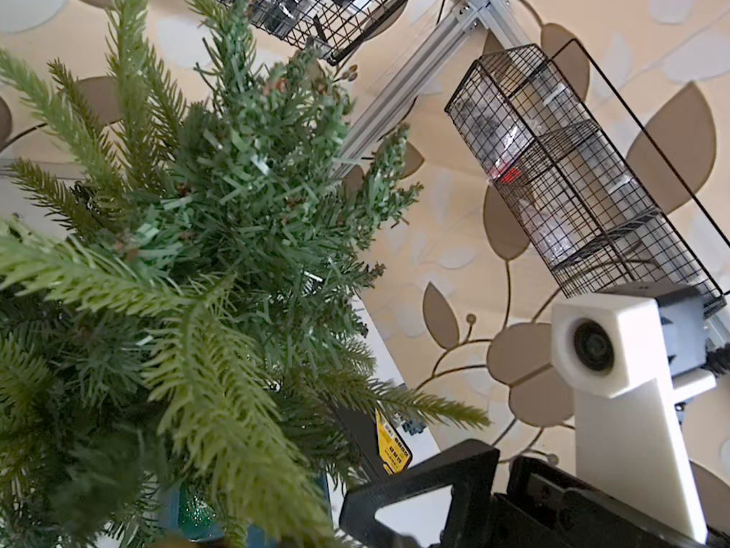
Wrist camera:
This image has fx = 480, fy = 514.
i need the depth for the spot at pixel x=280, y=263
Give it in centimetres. 19.2
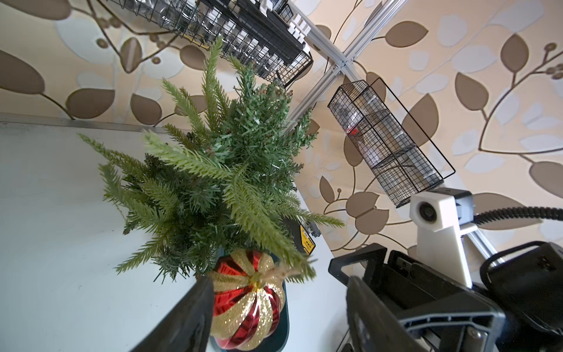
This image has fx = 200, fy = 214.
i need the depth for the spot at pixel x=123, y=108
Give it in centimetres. 47.7
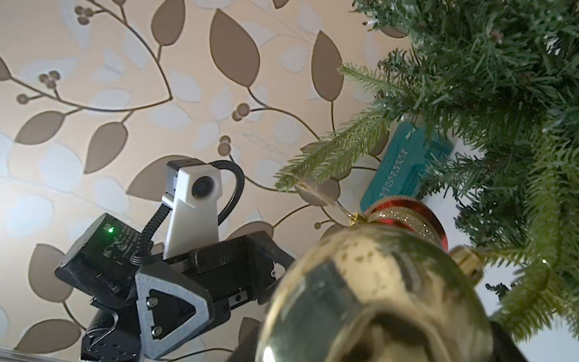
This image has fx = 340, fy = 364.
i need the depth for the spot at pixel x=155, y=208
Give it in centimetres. 81.7
